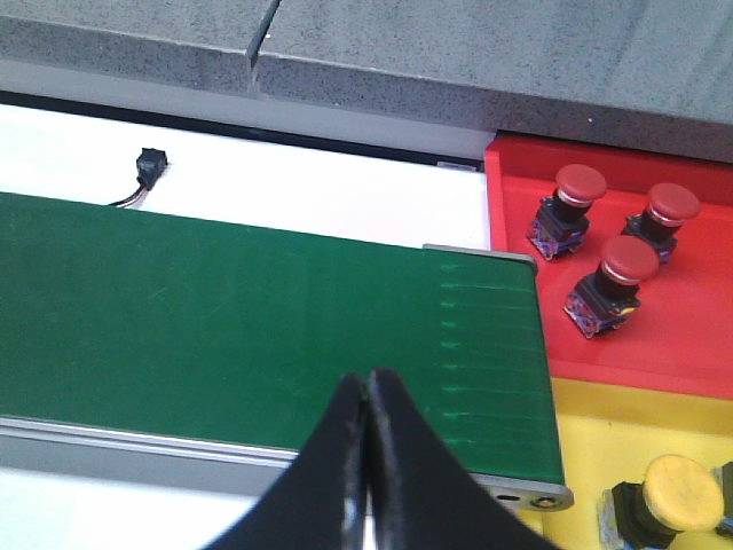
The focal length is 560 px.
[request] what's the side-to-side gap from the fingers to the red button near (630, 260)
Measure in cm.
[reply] right by 17.2 centimetres
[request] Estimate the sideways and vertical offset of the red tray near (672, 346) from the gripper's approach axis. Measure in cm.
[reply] right by 22.7 centimetres / down by 13.8 centimetres
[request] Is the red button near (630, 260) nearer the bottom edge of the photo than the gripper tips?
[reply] no
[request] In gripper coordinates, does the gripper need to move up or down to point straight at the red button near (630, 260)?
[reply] down
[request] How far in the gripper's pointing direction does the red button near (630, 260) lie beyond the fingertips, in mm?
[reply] 257 millimetres
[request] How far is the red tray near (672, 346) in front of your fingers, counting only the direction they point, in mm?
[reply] 281 millimetres
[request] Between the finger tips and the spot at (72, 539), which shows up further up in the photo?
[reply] the finger tips
